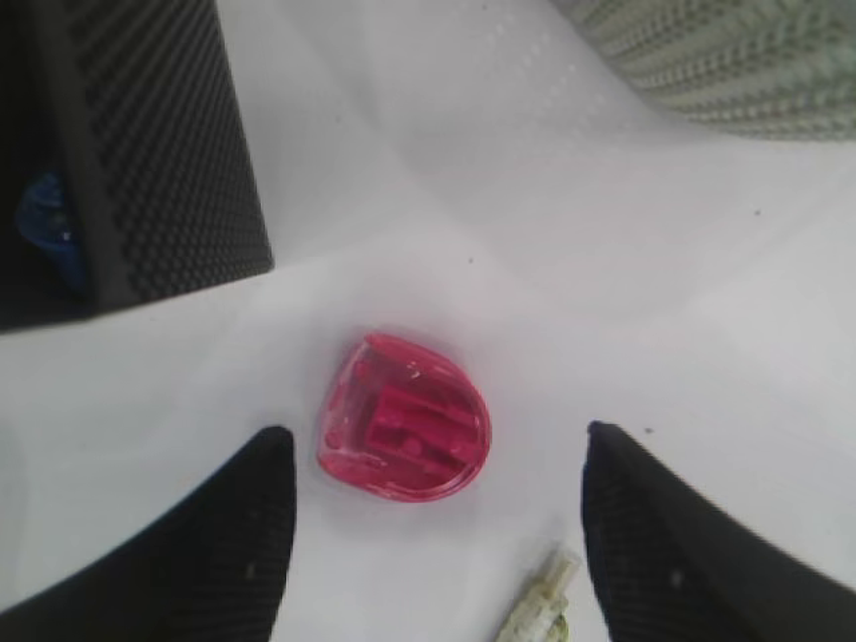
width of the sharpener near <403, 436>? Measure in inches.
Approx. 1.6 inches.

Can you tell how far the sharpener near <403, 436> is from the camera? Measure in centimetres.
Approx. 15.7 centimetres.

